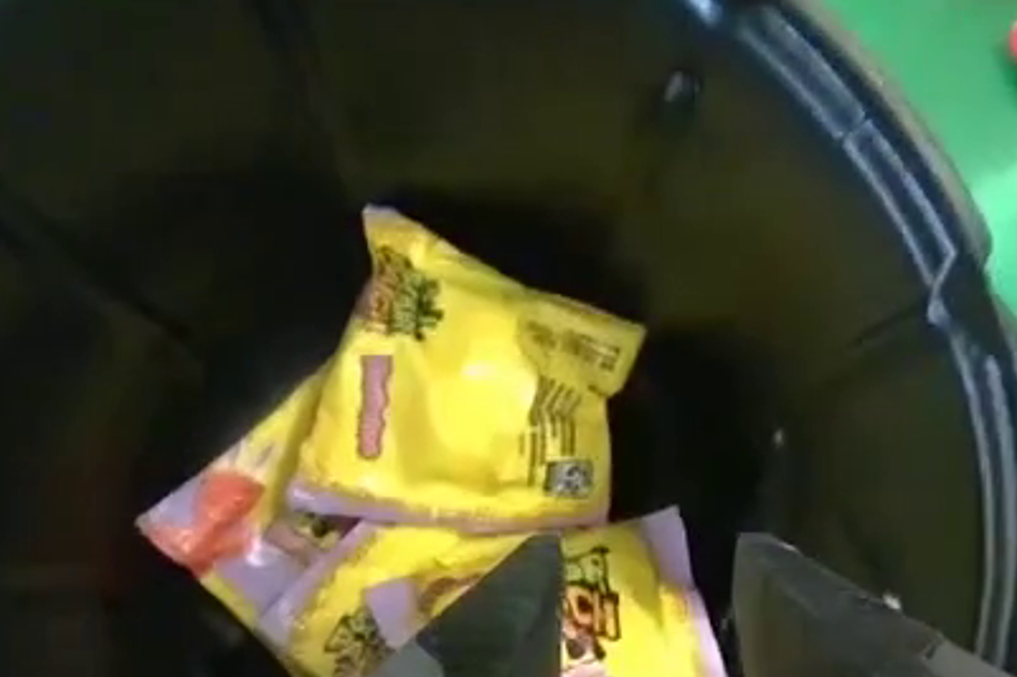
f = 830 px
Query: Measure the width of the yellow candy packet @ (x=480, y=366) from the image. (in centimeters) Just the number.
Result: 6.8
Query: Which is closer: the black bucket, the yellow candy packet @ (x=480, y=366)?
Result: black bucket
